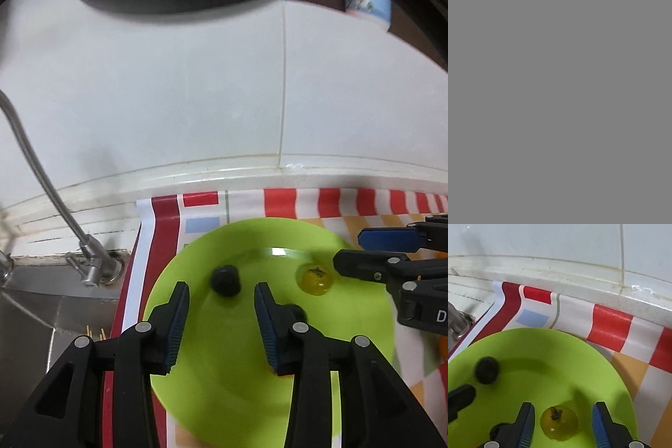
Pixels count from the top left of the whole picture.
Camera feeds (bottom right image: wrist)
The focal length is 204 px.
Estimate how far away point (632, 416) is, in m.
0.14
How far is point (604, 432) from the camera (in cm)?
9.2
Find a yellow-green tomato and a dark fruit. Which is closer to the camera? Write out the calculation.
Yellow-green tomato: at (559, 422), depth ≈ 14.7 cm
Dark fruit: at (487, 370), depth ≈ 17.9 cm
Comparison: 14.7 < 17.9
Closer: yellow-green tomato
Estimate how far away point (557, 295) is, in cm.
22.3
